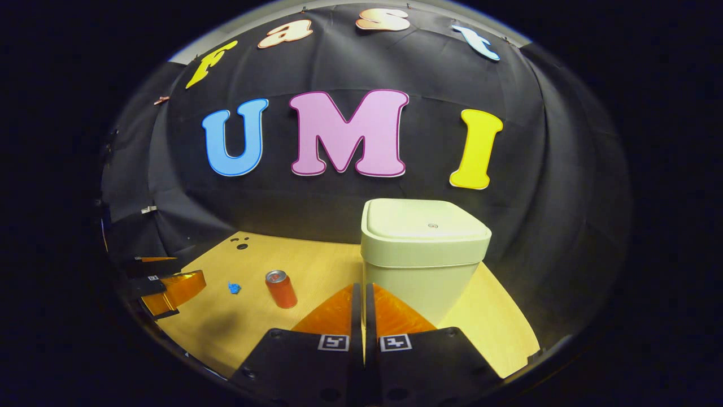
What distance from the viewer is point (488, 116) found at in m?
0.397

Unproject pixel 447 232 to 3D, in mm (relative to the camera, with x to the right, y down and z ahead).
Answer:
(114, 35, 220)

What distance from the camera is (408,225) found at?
0.248 meters

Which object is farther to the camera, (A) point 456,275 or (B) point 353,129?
(B) point 353,129

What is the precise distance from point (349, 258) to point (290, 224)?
0.946ft

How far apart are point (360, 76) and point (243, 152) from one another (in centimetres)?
47.4

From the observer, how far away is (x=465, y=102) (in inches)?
15.47

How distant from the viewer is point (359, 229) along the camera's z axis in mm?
667

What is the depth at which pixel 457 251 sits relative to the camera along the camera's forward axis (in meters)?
0.216

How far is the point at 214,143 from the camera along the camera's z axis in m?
0.471

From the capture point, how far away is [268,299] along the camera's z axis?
40.2cm

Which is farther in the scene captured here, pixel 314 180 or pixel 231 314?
pixel 314 180

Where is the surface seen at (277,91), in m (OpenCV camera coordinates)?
(-0.269, -0.425, 0.417)

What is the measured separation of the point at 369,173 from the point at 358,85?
312 mm

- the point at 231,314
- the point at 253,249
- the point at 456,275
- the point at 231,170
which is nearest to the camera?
the point at 456,275

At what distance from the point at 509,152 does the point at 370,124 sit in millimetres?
490

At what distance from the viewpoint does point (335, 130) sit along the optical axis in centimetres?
47.9

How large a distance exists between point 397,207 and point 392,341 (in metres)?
0.287

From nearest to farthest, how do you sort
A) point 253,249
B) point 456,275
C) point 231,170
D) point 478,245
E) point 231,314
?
1. point 478,245
2. point 456,275
3. point 231,314
4. point 231,170
5. point 253,249

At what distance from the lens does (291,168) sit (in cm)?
54.6

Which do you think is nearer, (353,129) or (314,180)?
(353,129)

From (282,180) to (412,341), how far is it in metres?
0.618

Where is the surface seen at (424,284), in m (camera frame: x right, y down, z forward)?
(0.095, 0.127, 0.241)
